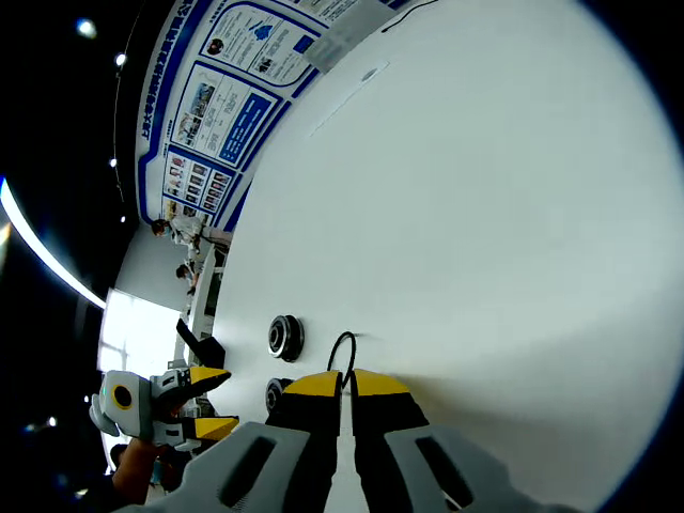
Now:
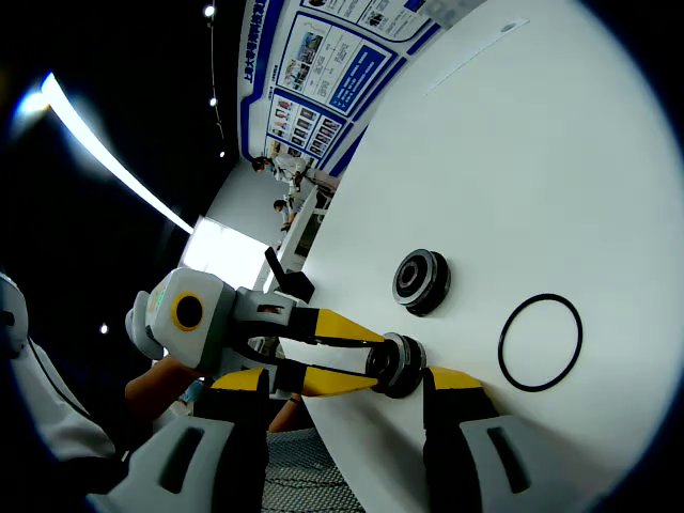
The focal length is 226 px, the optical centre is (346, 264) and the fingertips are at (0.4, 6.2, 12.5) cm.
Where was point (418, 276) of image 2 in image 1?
[279, 336]
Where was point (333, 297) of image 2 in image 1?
[239, 356]
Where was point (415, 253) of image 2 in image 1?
[276, 319]
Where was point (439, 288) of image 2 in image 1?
[295, 340]
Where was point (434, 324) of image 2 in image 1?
[300, 366]
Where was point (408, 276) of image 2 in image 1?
[274, 337]
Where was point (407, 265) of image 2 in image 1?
[272, 329]
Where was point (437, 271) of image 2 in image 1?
[291, 330]
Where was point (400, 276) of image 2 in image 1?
[270, 337]
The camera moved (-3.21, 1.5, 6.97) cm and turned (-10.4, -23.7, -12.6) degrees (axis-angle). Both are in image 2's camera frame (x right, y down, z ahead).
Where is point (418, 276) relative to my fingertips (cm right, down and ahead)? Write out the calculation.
In image 1: (279, 336)
Lens distortion: too large to triangulate
Depth ≈ 13.8 cm
Right of the camera ≈ 4.6 cm
Down from the camera ≈ 0.7 cm
From the fingertips = (right, down, depth) - fingertips = (4.6, 0.7, 13.8) - (0.4, 6.2, 12.5) = (4.2, -5.5, 1.3) cm
Would closing now pinch that exact spot? no
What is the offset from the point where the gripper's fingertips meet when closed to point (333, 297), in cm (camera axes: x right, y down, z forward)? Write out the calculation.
In image 1: (239, 356)
Lens distortion: too large to triangulate
Depth ≈ 32.3 cm
Right of the camera = (x - centre x) * depth / focal length = (333 - 346) * 32.3 / 226 = -1.9 cm
Down from the camera = (y - centre y) * depth / focal length = (297 - 264) * 32.3 / 226 = 4.7 cm
From the fingertips = (right, down, depth) - fingertips = (-1.9, 4.7, 32.3) - (0.4, 6.2, 12.5) = (-2.3, -1.5, 19.8) cm
Would closing now pinch that exact spot? no
